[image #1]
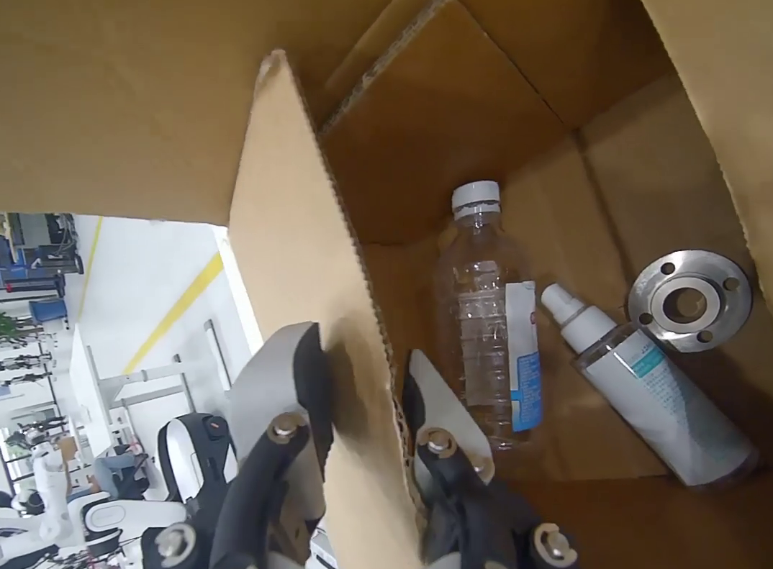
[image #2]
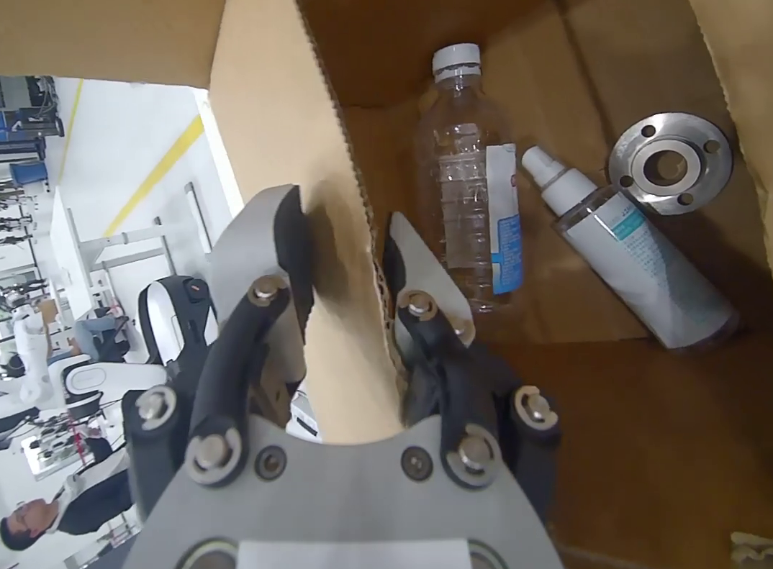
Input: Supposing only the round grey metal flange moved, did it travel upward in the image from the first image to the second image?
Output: Yes
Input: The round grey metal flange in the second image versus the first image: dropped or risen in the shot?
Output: Risen
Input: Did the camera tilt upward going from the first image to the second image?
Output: No
